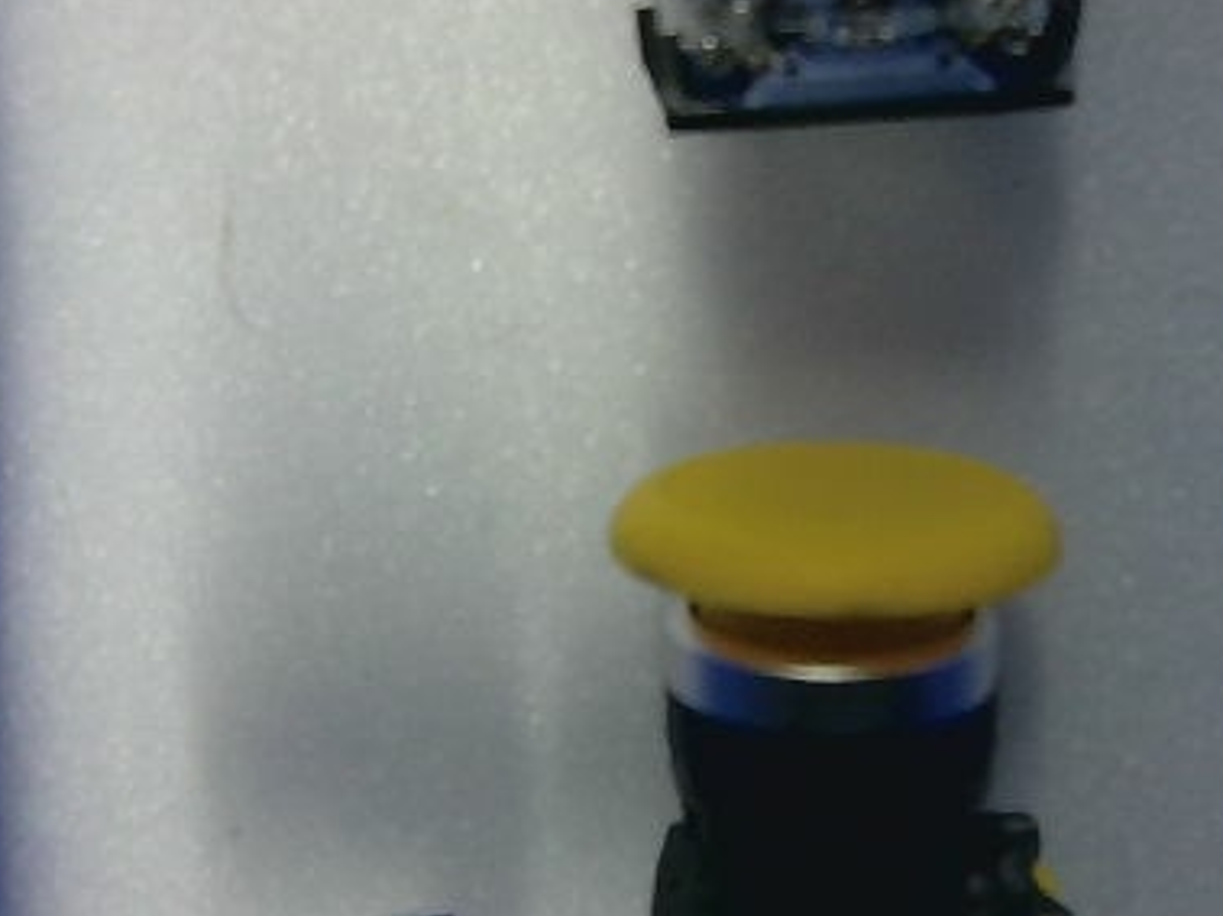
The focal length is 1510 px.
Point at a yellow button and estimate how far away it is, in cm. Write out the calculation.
Location: (810, 529)
Opposite edges: (613, 529), (1056, 529)
Span in pixels = 1056 - 613 = 443 px
Actual span: about 4.2 cm
Depth = focal length * actual span / span in pixels = 1510 * 4.2 / 443 = 14.3 cm
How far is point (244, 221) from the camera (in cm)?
14.8
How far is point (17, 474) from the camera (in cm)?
14.9
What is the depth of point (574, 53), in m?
0.147
